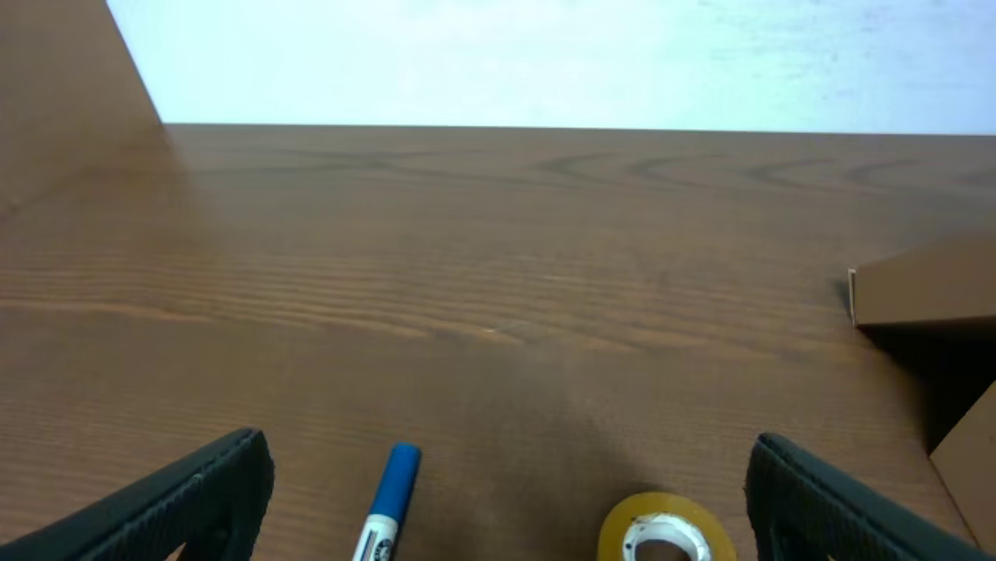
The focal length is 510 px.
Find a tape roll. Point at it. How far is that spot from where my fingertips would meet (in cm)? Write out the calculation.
Where the fingertips would meet: pixel (496, 460), depth ≈ 9.5 cm
Tape roll: pixel (662, 516), depth ≈ 21.8 cm
Forward = object depth − fingertip depth = 21.8 − 9.5 = 12.3 cm
Right of the fingertips ≈ 7.0 cm
Down from the fingertips ≈ 6.8 cm
Straight-line distance = √(forward² + right² + down²) = √(12.3² + 7.0² + 6.8²) = 15.7 cm
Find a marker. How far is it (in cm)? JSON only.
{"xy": [389, 507], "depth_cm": 23.2}
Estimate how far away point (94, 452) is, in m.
0.275
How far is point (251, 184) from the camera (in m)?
0.513
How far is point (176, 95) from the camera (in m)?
0.632
